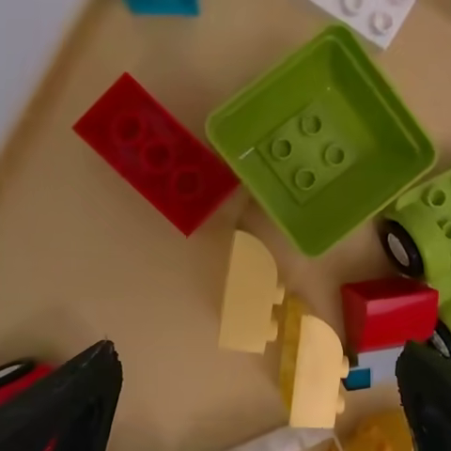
Would the red block at pixel (140, 140) go between two walls 3 inches apart? Yes or no?
yes

Would the pale yellow block at pixel (253, 290) go between two walls 2 inches apart? Yes or no?
yes

How far from the camera would you say the pale yellow block at pixel (253, 290) is?
About 5.9 inches from the camera.

How long is the pale yellow block at pixel (253, 290) in reality?
Around 1.8 inches, longest side.

What is the longest dimension of the red block at pixel (140, 140)?
About 2.6 inches, I think.

How far away from the viewer does the green hollow block at pixel (319, 138) sit?
The green hollow block at pixel (319, 138) sits about 6.3 inches away.

